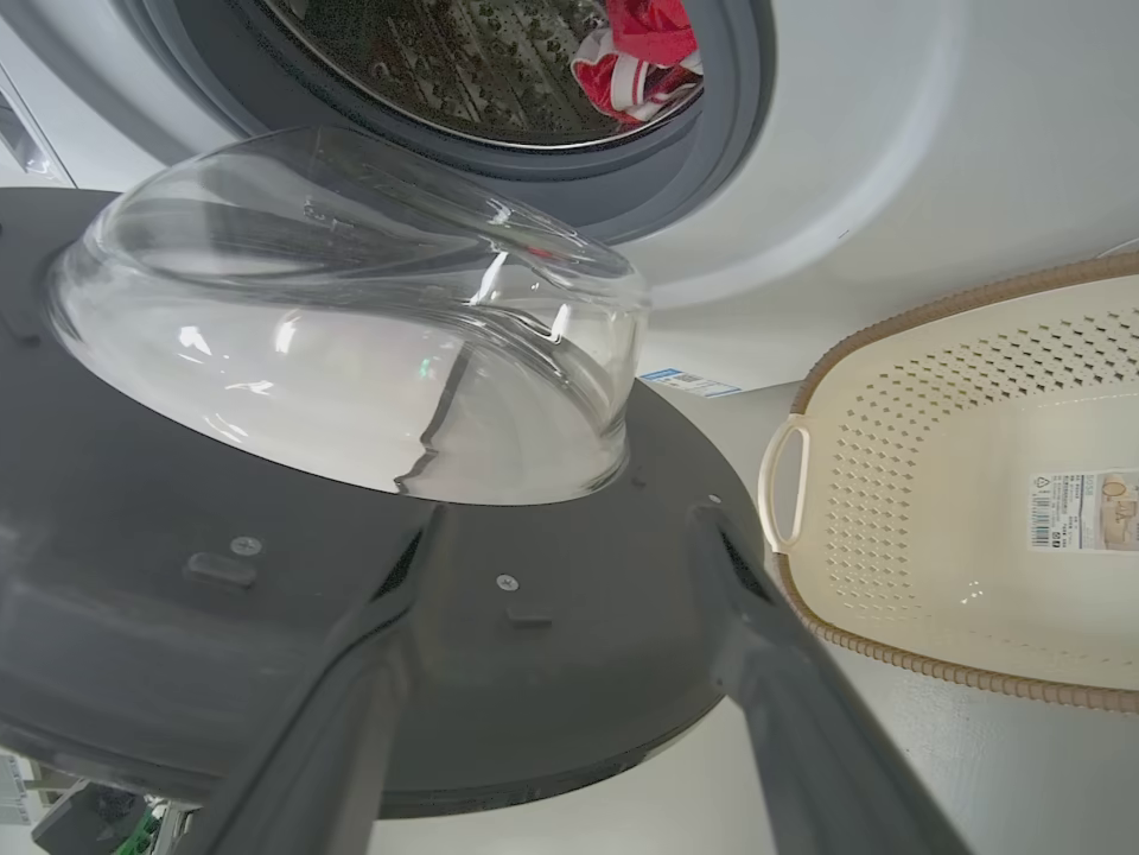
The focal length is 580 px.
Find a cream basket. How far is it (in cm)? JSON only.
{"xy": [920, 475], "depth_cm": 49.8}
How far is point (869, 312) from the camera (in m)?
0.448
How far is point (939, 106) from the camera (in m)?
0.240
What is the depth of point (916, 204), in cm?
30.6
